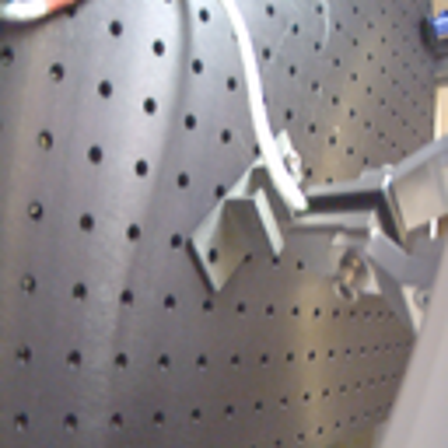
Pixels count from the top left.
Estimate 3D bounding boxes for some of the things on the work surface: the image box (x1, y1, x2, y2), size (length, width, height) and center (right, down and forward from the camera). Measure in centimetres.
1. gray metal angle bracket: [189, 158, 290, 290], [5.6, 3.0, 3.0], [1.3, 0.2, 20.5] cm

